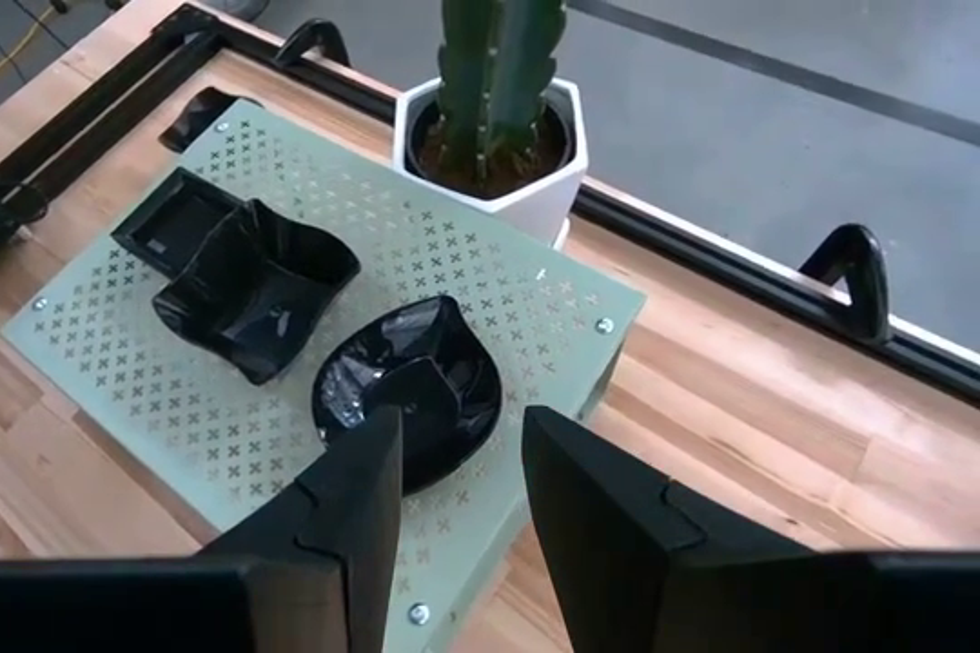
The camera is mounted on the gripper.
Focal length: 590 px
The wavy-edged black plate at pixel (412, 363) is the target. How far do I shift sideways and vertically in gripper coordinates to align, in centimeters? Left: 1.1 cm and down: 6.4 cm.
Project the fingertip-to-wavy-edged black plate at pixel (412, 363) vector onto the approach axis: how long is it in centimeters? About 17.0 cm.
